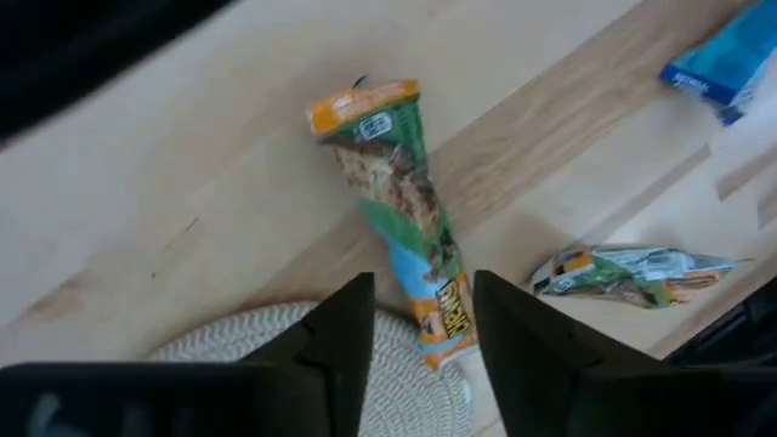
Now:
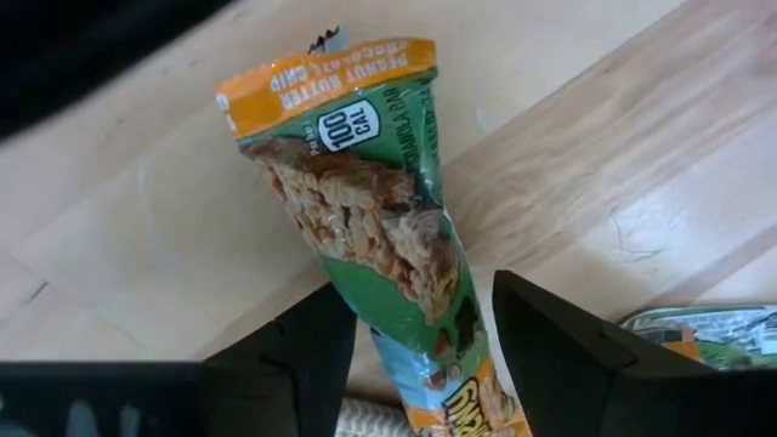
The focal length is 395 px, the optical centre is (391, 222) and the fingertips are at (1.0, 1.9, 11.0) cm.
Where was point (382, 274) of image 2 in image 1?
[396, 209]
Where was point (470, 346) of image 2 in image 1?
[451, 258]
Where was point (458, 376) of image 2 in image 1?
[444, 276]
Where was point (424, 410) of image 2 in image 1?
[424, 301]
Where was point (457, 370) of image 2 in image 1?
[443, 272]
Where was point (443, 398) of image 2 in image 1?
[436, 289]
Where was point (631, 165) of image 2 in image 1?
[548, 149]
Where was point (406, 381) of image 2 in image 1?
[411, 281]
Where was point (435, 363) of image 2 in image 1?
[430, 265]
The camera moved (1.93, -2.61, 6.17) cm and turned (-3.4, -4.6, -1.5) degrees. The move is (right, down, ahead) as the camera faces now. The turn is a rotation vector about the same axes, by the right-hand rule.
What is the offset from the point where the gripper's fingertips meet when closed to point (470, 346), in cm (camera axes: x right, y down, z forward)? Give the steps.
Match in image 1: (451, 258)
Lens distortion: small
Corrected for the turn = (451, 258) rotated by (3.4, 4.6, 1.5) degrees = (483, 237)
Parallax in y = 237 - 346 = -109 px
Pixels from centre = 237 - 222 = 15 px
Depth = (focal length × move down - pixels from centre × move ahead) / parallax = (395 × (-2.61) - 15 × 6.17) / (-109) = (-1030.95 - 92.55) / (-109) = -1123.5 / (-109) = 10.3 cm
Right of the camera = (x - centre x) × depth / focal length = (470 - 391) × 10.3 / 395 = 2.1 cm
Down from the camera = (y - centre y) × depth / focal length = (346 - 222) × 10.3 / 395 = 3.2 cm
Offset = (right, down, depth) - fingertips = (2.1, 3.2, 10.3) - (1.0, 1.9, 11.0) = (1.1, 1.3, -0.7) cm
Between the fingers? maybe
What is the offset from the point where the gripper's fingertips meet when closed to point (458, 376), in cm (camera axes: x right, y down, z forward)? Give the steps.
Match in image 1: (444, 276)
Lens distortion: small
Corrected for the turn = (444, 276) rotated by (3.4, 4.6, 1.5) degrees = (475, 255)
Parallax in y = 255 - 376 = -121 px
Pixels from centre = 255 - 222 = 33 px
Depth = (focal length × move down - pixels from centre × move ahead) / parallax = (395 × (-2.61) - 33 × 6.17) / (-121) = (-1030.95 - 203.61) / (-121) = -1234.56 / (-121) = 10.2 cm
Right of the camera = (x - centre x) × depth / focal length = (458 - 391) × 10.2 / 395 = 1.7 cm
Down from the camera = (y - centre y) × depth / focal length = (376 - 222) × 10.2 / 395 = 4.0 cm
Offset = (right, down, depth) - fingertips = (1.7, 4.0, 10.2) - (1.0, 1.9, 11.0) = (0.7, 2.1, -0.8) cm
Between the fingers? maybe
